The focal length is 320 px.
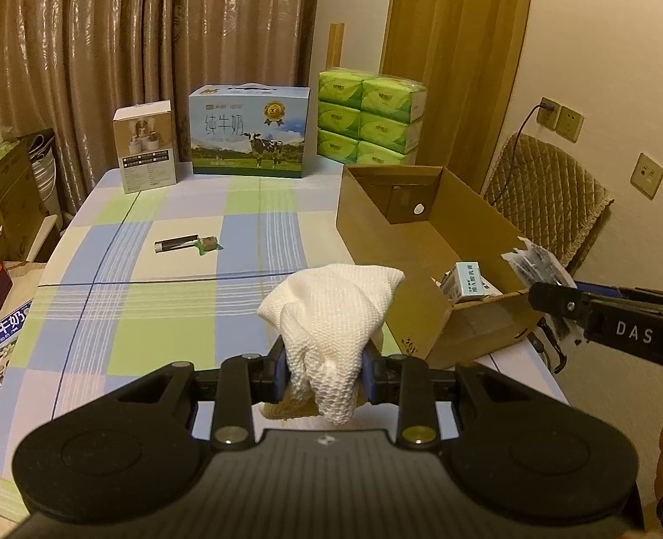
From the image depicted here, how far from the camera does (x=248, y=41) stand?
1.214 meters

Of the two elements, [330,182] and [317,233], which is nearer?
[317,233]

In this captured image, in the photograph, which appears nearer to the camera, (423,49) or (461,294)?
(461,294)

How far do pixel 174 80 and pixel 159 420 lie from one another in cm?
167.8

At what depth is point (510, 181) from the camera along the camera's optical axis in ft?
2.959

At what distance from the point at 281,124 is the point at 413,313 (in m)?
0.523

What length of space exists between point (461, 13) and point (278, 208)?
77.9 cm

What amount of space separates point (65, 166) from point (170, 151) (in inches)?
48.06

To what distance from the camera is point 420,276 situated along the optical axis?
347mm

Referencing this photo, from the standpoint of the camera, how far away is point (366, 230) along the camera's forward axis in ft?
1.556

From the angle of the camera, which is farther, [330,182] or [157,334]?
[330,182]

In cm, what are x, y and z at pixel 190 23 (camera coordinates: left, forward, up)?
(64.7, 105.1, 113.8)

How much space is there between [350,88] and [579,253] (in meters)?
0.779

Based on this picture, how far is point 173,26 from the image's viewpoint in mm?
1042

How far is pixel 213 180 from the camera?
71.0cm

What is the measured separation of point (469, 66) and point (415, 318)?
2.801ft

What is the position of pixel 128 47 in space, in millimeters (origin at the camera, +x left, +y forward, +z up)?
(957, 1011, 1049)

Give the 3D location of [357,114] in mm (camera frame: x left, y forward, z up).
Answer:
(-66, 744, 390)

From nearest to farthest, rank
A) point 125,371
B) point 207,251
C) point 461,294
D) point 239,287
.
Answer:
point 461,294 → point 125,371 → point 239,287 → point 207,251

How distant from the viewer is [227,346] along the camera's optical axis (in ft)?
1.279

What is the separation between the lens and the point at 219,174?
0.733m

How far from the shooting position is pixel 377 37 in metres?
0.718

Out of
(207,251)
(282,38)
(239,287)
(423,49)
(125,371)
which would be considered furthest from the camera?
(282,38)
